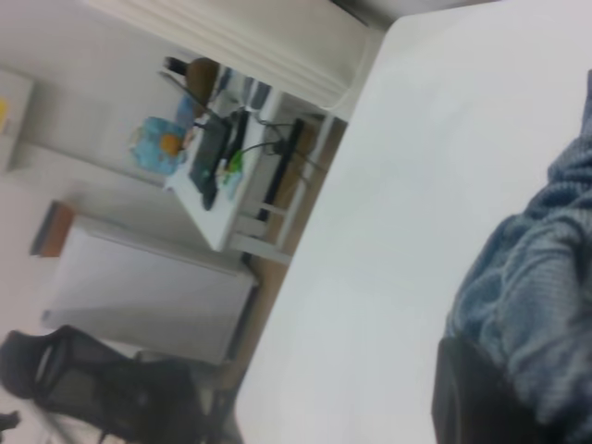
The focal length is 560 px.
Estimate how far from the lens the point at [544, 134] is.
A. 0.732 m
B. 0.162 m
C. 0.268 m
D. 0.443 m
D
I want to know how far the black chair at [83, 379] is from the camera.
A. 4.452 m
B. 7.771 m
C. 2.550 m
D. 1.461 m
C
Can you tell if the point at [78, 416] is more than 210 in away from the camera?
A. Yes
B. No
B
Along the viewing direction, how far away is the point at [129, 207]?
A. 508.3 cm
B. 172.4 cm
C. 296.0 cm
C
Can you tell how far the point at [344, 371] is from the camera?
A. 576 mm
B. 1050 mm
A
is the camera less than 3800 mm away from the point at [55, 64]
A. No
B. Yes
B
